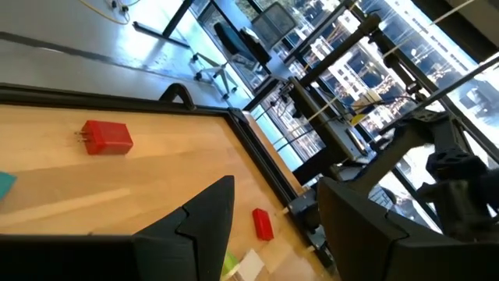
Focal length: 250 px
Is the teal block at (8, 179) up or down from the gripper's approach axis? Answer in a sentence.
Go down.
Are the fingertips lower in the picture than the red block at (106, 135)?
Yes.
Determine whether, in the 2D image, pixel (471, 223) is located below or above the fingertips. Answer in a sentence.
In the 2D image, pixel (471, 223) is below the fingertips.
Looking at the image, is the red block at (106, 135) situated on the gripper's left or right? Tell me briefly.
Confirmed: left.
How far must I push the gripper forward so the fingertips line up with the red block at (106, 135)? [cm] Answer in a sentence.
That'd be 24.8 centimetres.
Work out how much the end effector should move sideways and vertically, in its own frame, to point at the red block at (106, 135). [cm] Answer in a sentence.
The gripper should go 22.2 centimetres to the left and 5.8 centimetres down.
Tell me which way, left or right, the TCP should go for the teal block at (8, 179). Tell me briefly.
Confirmed: left.
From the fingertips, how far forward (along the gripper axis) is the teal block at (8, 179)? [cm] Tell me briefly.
Approximately 13.1 centimetres.
